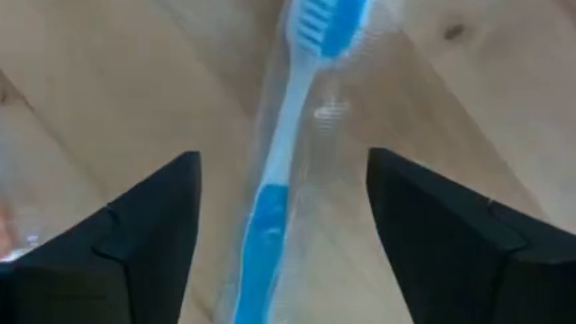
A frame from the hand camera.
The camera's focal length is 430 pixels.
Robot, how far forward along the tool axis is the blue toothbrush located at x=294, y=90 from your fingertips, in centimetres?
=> 0.9cm
